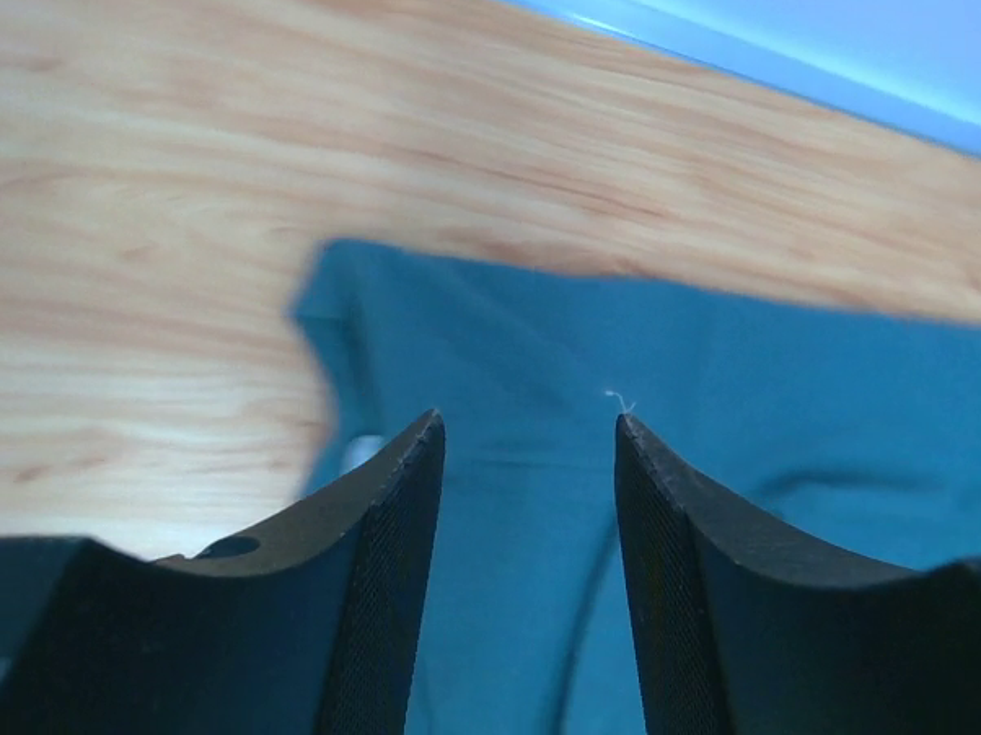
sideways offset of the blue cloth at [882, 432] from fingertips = right: 8.7 inches
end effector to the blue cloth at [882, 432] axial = 5.5 inches
